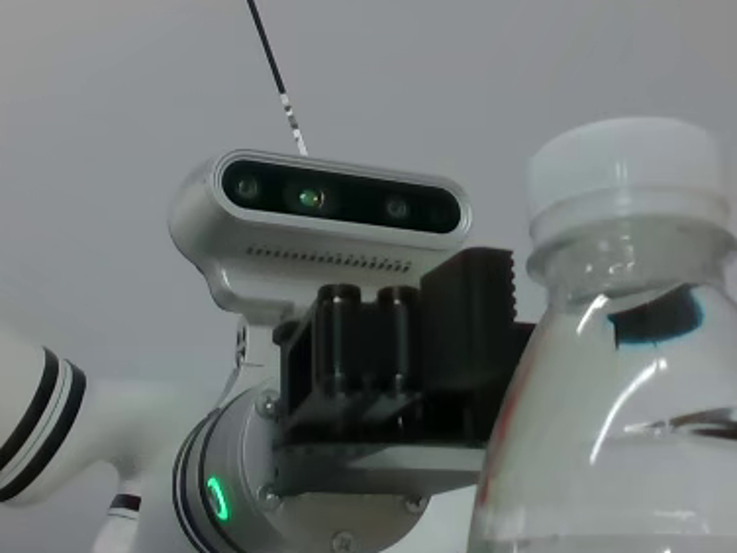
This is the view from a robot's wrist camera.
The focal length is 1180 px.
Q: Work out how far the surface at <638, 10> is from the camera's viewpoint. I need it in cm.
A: 77.0 cm
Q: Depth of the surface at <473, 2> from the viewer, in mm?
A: 759 mm
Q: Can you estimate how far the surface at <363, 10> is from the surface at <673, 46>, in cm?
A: 20.3 cm
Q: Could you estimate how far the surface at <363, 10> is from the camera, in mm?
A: 754 mm
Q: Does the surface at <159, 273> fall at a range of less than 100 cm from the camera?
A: yes
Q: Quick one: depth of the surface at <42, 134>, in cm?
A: 75.5 cm
